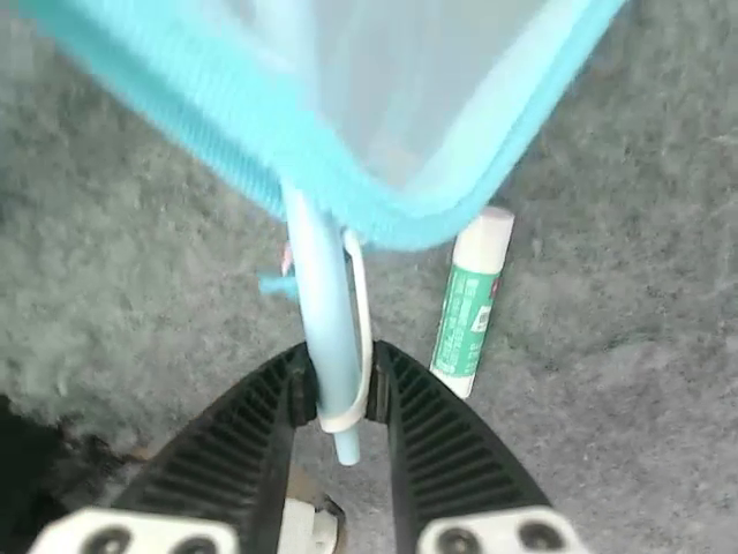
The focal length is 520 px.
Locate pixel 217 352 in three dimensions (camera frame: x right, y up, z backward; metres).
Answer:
(-0.074, -0.034, -0.239)

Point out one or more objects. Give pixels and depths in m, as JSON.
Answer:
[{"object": "blue pen", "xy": [323, 311], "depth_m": 0.118}]

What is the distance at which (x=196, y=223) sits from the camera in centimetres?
21.4

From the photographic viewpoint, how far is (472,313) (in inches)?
8.33

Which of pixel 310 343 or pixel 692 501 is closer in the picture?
pixel 310 343

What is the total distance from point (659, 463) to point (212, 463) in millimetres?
247

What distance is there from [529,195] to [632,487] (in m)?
0.17

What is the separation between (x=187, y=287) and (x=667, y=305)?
20.7cm

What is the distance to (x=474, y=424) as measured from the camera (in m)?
0.10

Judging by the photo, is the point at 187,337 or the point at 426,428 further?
the point at 187,337

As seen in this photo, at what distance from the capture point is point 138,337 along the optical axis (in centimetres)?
23.6

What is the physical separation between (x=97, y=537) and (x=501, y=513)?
5.8cm

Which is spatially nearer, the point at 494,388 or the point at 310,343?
the point at 310,343

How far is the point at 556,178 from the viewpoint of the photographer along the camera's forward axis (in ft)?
0.67

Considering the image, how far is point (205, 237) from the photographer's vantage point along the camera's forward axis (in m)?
0.22

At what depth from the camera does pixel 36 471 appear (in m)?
0.24

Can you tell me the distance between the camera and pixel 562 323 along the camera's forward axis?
0.23 m

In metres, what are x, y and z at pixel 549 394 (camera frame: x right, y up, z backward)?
(0.080, -0.055, -0.244)
